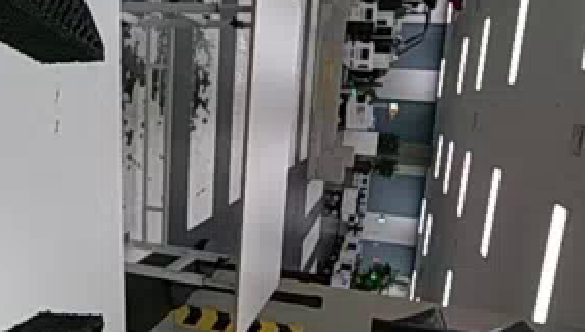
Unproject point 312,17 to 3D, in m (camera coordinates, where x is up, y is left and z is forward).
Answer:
(1.950, -0.248, 5.996)

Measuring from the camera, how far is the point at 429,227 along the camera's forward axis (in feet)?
35.68

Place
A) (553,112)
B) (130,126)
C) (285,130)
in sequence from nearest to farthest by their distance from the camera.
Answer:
(285,130), (130,126), (553,112)

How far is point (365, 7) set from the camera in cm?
885.7

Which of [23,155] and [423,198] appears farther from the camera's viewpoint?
[423,198]

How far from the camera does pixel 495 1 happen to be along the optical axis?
24.974 feet

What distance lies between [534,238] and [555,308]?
85.8 cm

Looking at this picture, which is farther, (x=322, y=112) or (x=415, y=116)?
(x=415, y=116)

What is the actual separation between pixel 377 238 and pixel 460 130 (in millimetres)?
4958

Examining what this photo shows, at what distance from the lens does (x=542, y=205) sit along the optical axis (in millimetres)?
4474

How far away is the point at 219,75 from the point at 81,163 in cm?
253.0

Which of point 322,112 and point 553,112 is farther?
point 322,112

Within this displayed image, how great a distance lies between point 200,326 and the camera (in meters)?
2.61

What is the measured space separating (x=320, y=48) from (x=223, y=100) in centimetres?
383.0

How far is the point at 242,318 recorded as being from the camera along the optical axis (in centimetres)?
144.8

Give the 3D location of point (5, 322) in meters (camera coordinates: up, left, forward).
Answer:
(-0.178, 0.327, 0.480)

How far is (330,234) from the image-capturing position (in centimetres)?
1052.1

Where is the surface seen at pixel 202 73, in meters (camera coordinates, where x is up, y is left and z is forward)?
(0.568, 0.552, 2.745)

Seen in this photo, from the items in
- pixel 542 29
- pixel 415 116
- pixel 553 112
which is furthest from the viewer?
pixel 415 116

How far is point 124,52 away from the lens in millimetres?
1920

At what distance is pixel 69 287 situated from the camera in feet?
1.91

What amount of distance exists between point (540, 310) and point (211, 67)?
3598mm

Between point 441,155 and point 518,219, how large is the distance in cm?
587.6
